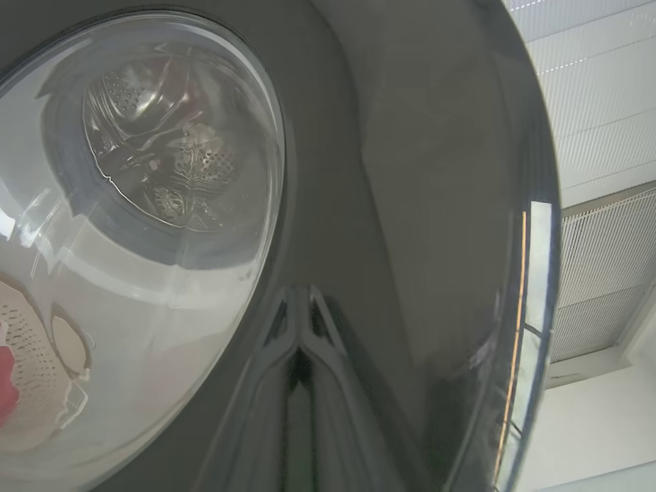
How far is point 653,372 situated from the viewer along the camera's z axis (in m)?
2.508

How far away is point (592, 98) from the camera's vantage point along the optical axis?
1.493m

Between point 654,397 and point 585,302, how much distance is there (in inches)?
37.15

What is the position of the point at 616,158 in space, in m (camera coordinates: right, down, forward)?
(1.407, -0.426, 1.702)

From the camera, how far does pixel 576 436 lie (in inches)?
92.78

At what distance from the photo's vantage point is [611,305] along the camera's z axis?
2386mm

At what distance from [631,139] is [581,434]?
6.623ft

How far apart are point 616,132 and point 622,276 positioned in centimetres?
109.8

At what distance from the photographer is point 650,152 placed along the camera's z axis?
1.701 metres

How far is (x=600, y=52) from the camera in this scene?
137.4cm

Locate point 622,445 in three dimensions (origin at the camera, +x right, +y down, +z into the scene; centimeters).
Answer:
(202.2, 136.4, 225.8)

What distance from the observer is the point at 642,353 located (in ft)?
8.383

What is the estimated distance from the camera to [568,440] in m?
2.354

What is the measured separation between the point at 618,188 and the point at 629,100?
1.633ft

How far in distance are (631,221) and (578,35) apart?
3.909 feet

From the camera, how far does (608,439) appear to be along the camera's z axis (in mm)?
2305

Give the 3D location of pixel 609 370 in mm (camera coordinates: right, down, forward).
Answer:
(2181, 962, 2617)
